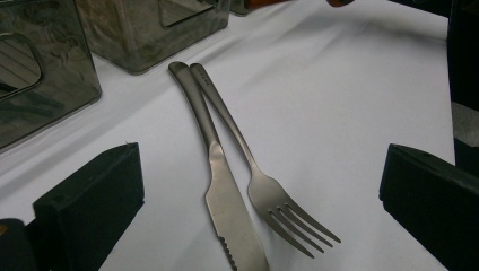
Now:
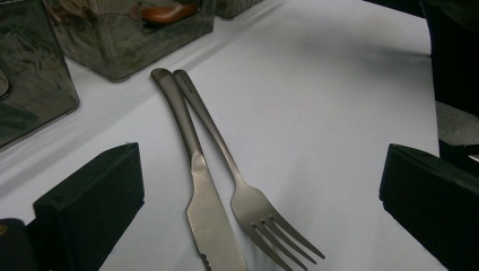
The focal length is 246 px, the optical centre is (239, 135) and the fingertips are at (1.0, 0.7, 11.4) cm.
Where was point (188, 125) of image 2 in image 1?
[205, 116]
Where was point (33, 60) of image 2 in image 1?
[59, 52]
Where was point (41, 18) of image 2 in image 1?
[71, 11]
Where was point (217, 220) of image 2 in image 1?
[234, 206]
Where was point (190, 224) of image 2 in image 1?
[208, 208]
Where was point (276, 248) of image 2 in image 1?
[291, 233]
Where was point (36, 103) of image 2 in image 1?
[62, 92]
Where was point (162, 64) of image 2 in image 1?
[179, 58]
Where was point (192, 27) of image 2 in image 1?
[208, 23]
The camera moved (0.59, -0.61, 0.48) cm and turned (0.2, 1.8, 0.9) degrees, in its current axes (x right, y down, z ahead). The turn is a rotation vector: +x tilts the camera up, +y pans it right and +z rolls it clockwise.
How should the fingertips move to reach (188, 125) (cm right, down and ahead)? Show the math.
In image 1: (205, 116)
Lens distortion: small
Without the rotation = (205, 116) rotated by (-0.2, -1.8, -0.9) degrees = (197, 117)
Disparity in x = 197 − 188 = 9 px, too small to triangulate
Estimated depth ≈ 18.2 cm
Right of the camera = (x − centre x) × depth ÷ focal length = (188 − 239) × 18.2 ÷ 246 = -3.8 cm
Down from the camera = (y − centre y) × depth ÷ focal length = (125 − 135) × 18.2 ÷ 246 = -0.7 cm
Offset = (right, down, depth) − fingertips = (-3.8, -0.7, 18.2) − (1.0, 0.7, 11.4) = (-4.8, -1.4, 6.8) cm
Is that point where the fingertips would close? no
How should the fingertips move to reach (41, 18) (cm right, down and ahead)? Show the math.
In image 1: (71, 11)
Lens distortion: small
Without the rotation = (71, 11) rotated by (-0.2, -1.8, -0.9) degrees = (58, 12)
Disparity in x = 58 − 41 = 17 px
Pixels from centre = 58 − 239 = -181 px
Depth = (focal length × move right − pixels from centre × move ahead) ÷ disparity = (246 × 0.59 − (-181) × 0.48) ÷ 17 = (145.14 − (-86.88)) ÷ 17 = 232.02 ÷ 17 = 13.6 cm
Right of the camera ≈ -11.1 cm
Down from the camera ≈ -6.5 cm
Offset = (right, down, depth) − fingertips = (-11.1, -6.5, 13.6) − (1.0, 0.7, 11.4) = (-12.1, -7.2, 2.2) cm
Is that point where the fingertips would close? no
